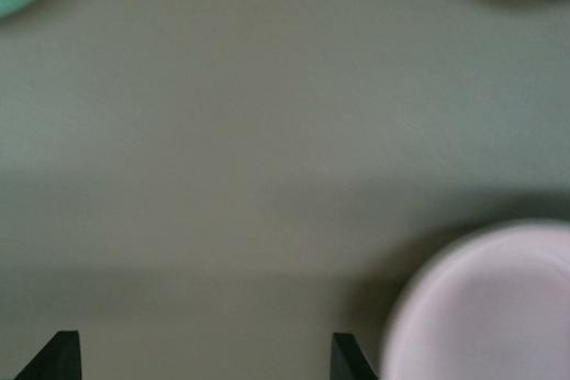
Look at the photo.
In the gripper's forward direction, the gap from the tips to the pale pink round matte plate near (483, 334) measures 0.120 m.
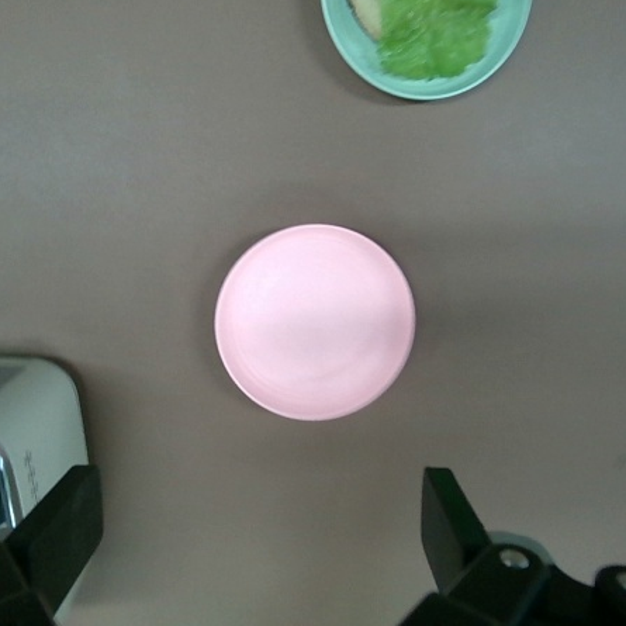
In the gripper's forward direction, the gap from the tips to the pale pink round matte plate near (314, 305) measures 0.397 m.
